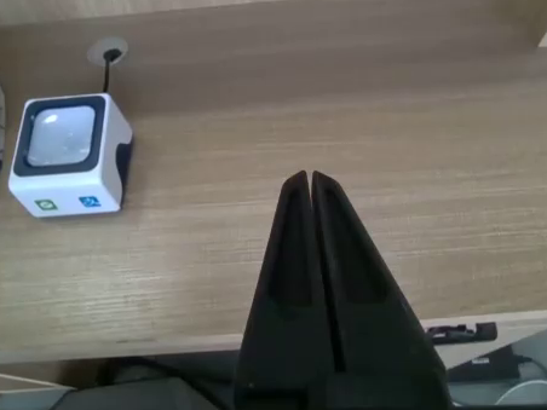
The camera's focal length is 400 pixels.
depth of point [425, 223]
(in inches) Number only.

15.3

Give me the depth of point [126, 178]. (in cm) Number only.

42.2

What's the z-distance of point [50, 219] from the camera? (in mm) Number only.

401

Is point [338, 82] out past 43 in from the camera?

No.

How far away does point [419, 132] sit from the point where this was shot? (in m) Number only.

0.440

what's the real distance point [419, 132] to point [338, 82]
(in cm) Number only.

11.4

